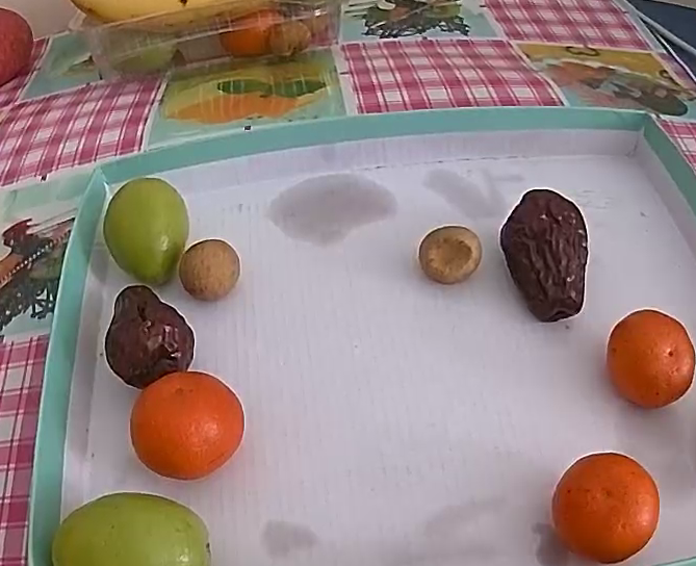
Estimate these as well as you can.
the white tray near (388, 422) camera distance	0.226 meters
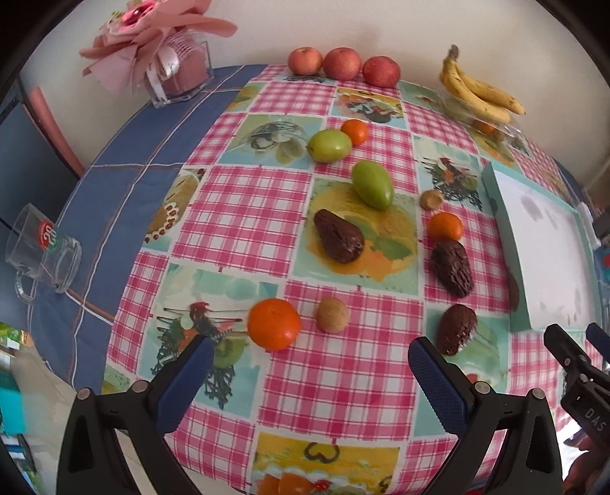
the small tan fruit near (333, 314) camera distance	0.163 meters
